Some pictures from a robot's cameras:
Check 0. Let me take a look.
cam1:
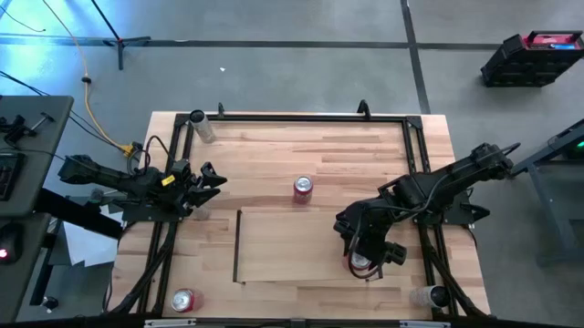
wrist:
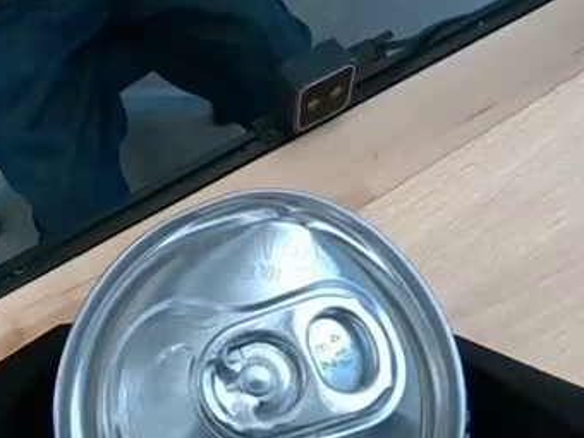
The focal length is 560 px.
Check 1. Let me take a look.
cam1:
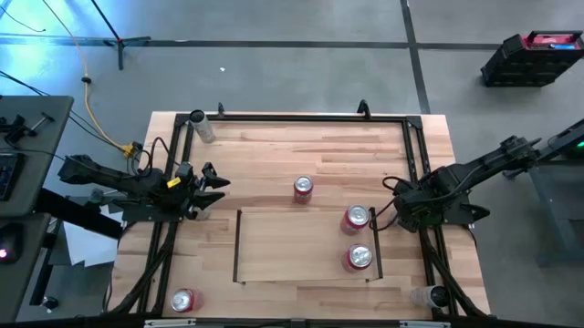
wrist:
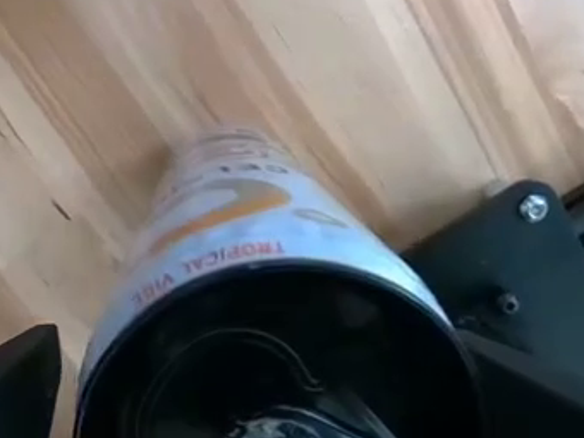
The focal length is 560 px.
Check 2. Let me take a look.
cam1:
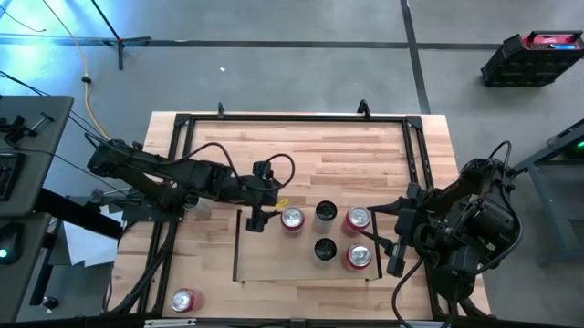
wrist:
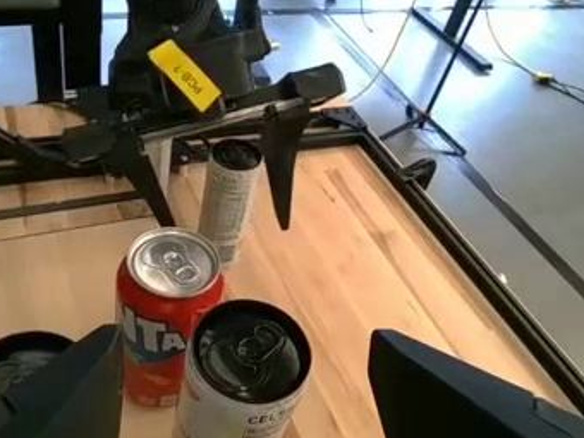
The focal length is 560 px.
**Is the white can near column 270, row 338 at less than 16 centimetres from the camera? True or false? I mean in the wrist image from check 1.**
True.

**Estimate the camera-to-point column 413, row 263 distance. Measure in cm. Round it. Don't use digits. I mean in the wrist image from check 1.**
Twenty-one centimetres.

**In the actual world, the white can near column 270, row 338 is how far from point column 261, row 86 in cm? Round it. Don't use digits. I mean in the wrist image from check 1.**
Sixteen centimetres.

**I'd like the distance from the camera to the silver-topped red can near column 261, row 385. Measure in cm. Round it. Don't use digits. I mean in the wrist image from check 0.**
Seven centimetres.

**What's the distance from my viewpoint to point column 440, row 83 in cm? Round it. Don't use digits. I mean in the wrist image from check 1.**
Twenty-two centimetres.

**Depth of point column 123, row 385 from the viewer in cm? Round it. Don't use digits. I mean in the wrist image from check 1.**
Seven centimetres.

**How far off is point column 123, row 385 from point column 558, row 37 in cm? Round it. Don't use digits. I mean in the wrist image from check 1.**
Twenty-two centimetres.

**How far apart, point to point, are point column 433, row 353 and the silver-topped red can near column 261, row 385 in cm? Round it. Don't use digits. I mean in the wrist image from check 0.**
Two centimetres.

